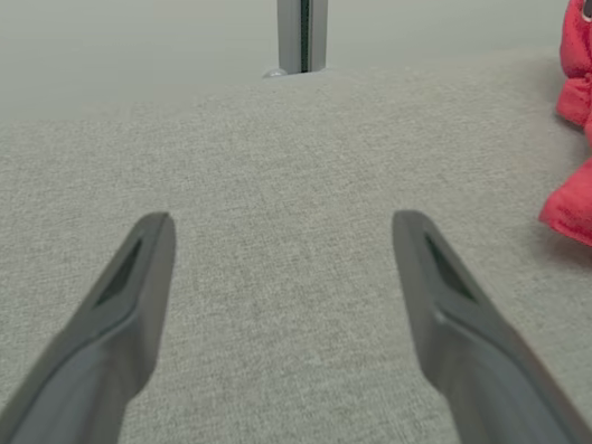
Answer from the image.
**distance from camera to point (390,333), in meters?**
Somewhere near 0.190m.

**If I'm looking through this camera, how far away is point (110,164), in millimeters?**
Close to 288mm.

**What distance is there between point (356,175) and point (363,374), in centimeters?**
Straight line: 11.4cm.

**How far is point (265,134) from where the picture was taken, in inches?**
12.2in, roughly.

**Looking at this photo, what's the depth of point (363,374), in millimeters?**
I'd say 179mm.

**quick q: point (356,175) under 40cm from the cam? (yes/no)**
Yes.

